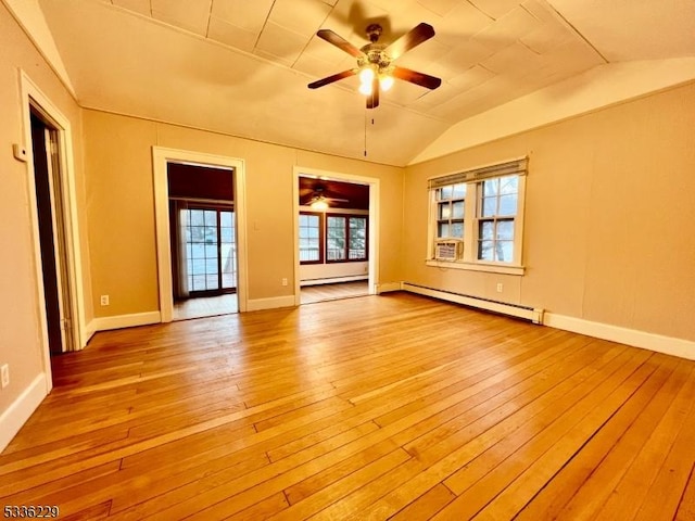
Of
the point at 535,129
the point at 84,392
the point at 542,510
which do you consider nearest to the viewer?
the point at 542,510

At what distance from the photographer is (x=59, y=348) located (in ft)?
8.81

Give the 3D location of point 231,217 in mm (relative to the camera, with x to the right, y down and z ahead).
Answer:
(-2552, -947, 6281)

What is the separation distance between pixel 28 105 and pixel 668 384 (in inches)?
198

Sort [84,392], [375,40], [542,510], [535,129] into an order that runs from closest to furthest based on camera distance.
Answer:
1. [542,510]
2. [84,392]
3. [375,40]
4. [535,129]

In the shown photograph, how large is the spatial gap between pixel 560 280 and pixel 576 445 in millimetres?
2503

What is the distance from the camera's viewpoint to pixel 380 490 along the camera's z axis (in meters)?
1.25

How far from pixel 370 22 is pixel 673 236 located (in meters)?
3.42

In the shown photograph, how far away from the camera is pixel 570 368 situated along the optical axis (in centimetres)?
243

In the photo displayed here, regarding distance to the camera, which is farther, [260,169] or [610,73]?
[260,169]

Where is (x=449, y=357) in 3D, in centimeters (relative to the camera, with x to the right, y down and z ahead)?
(94, 90, 265)

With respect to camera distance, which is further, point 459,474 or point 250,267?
point 250,267

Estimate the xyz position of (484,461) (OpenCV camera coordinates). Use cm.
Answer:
(68, 100, 141)

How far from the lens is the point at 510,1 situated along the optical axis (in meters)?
2.22

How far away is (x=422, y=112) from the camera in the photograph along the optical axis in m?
4.18

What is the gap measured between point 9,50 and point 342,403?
3.00 metres

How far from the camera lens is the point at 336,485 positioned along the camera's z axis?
127cm

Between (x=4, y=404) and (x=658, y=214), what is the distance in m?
5.17

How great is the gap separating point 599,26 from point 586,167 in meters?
1.37

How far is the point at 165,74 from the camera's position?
293cm

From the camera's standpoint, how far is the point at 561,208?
11.3 feet

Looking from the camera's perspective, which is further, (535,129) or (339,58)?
(535,129)

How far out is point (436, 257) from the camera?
5082mm
